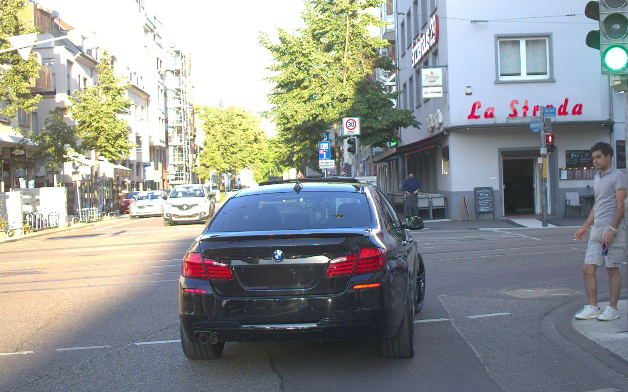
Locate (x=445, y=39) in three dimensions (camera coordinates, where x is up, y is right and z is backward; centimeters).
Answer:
(559, 494, -4135)

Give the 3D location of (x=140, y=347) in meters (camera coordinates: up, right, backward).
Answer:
(-1.40, -1.55, -10.15)

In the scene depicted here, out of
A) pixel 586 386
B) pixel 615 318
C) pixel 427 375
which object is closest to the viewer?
pixel 586 386

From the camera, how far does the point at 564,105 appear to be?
34206 mm

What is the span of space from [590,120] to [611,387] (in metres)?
30.3

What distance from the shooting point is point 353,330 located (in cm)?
805

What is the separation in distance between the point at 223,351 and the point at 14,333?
3.01 metres

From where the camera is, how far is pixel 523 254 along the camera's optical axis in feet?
64.0

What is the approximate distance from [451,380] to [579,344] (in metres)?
2.10

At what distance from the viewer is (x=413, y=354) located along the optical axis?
8.66m

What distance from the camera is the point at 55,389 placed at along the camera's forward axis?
8.25 m

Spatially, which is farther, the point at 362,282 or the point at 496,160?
the point at 496,160

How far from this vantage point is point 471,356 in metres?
9.19

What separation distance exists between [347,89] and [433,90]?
6.61 m

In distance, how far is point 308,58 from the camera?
41.8 m

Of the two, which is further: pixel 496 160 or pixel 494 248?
pixel 496 160

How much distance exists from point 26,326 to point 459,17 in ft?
96.1

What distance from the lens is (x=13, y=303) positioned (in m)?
13.9

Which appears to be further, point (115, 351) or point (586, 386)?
point (115, 351)

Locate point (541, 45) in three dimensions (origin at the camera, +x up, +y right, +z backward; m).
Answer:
(5.12, 8.06, -39.41)

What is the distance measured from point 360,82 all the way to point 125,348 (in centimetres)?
3277

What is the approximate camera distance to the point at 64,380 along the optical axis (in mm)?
8732

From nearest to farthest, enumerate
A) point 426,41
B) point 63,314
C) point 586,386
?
point 586,386 < point 63,314 < point 426,41
